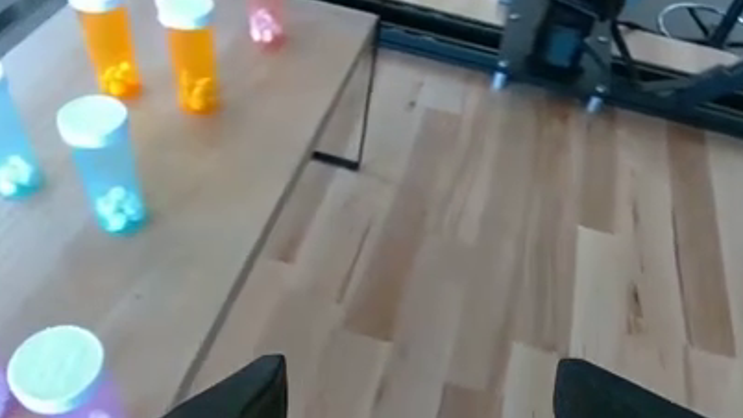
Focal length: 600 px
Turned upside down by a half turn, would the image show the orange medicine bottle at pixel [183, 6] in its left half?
No

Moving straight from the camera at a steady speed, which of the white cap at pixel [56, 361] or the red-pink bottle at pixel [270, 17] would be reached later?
The red-pink bottle

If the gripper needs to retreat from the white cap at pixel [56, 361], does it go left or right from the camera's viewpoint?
Right

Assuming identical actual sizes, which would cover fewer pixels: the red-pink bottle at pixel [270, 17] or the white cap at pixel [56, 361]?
The red-pink bottle

